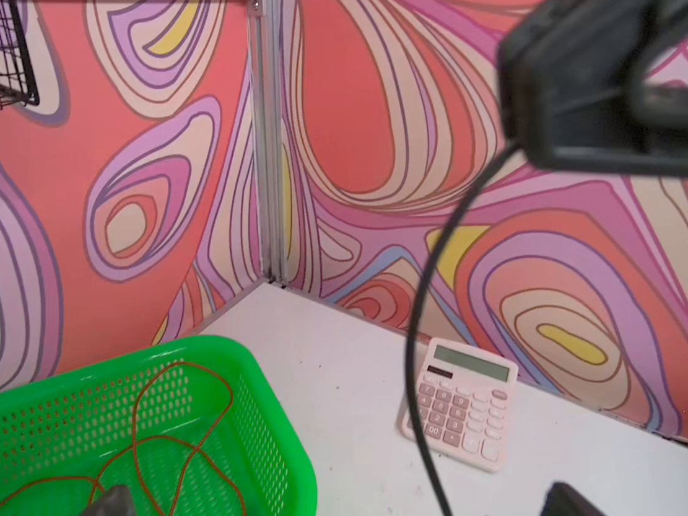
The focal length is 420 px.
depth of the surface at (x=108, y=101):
476 mm
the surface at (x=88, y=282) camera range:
503 mm
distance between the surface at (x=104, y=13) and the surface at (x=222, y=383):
400 mm
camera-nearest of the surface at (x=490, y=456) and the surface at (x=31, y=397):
the surface at (x=31, y=397)
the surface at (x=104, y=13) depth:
449 mm
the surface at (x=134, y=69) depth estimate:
493 mm
